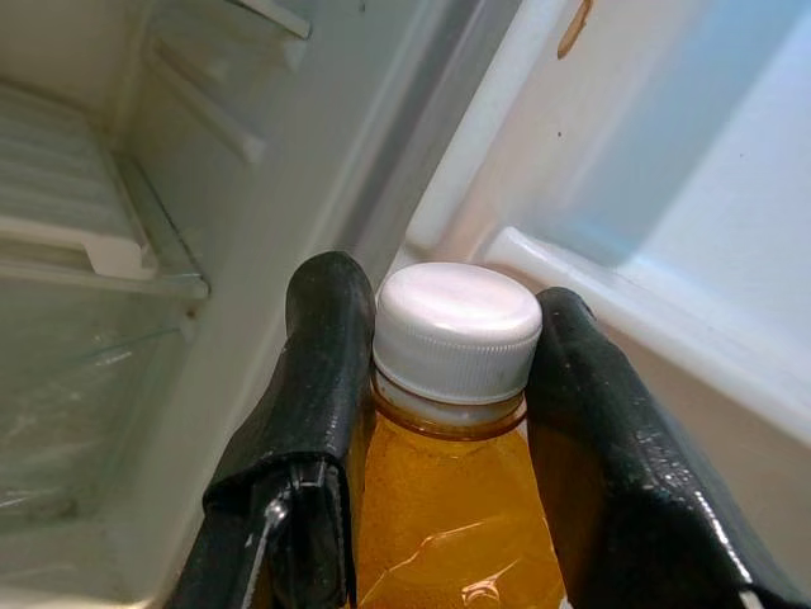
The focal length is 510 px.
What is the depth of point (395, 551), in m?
0.09
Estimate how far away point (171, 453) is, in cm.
34.8
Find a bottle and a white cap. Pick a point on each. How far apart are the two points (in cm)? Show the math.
Bottle: pixel (454, 533), depth ≈ 9.4 cm
White cap: pixel (458, 329), depth ≈ 7.6 cm
Gap across the image ≈ 3.9 cm
Depth gap = 9.4 − 7.6 = 1.8 cm
Distance = √(gap across the image² + depth gap²) = √(3.9² + 1.8²) = 4.3 cm
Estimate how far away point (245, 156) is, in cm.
31.7
